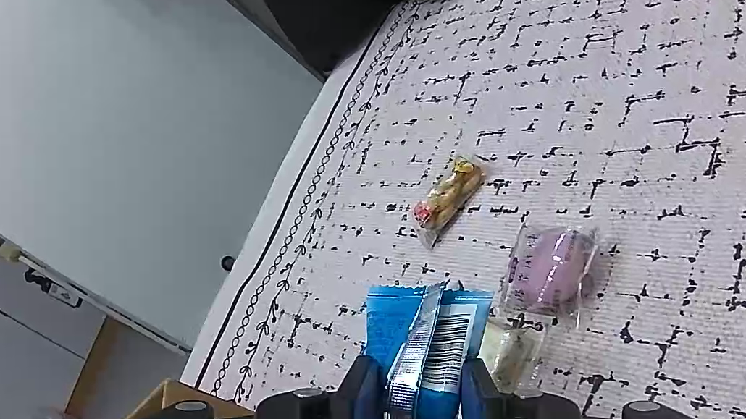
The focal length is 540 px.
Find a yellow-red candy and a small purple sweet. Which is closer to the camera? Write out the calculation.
Yellow-red candy: pixel (447, 196), depth: about 31.9 cm
Small purple sweet: pixel (550, 269), depth: about 22.4 cm
Comparison: 22.4 < 31.9
Closer: small purple sweet
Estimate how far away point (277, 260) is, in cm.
46.8
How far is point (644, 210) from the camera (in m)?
0.229
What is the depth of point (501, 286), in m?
0.278
